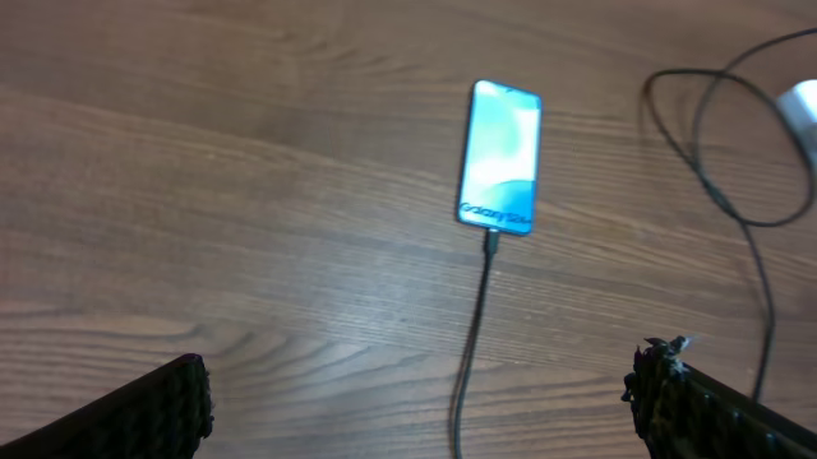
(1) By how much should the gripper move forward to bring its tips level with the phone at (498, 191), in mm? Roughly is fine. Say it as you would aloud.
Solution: Three hundred four millimetres.
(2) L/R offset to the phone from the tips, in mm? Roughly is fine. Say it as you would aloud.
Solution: Right: eighty-five millimetres.
